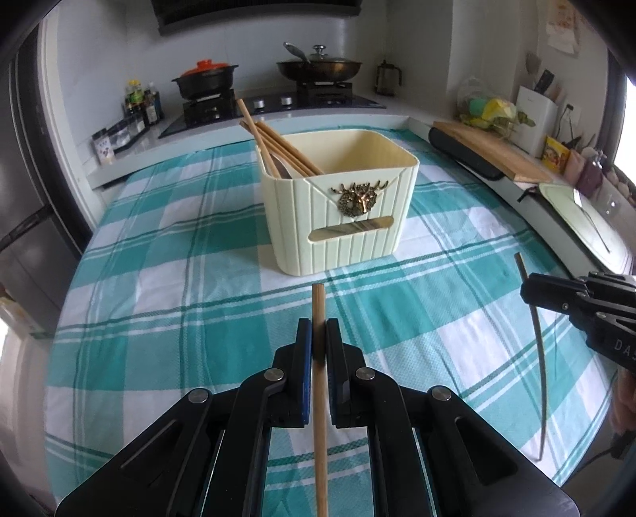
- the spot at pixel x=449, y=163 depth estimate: 52cm
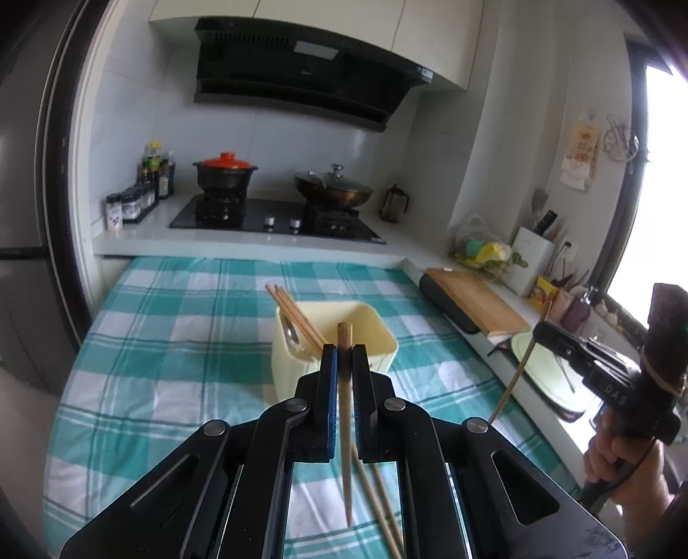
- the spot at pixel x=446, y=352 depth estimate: 57cm
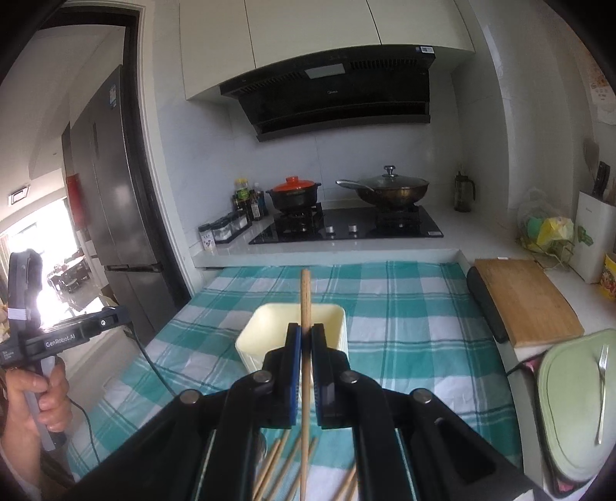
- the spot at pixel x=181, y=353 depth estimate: 51cm
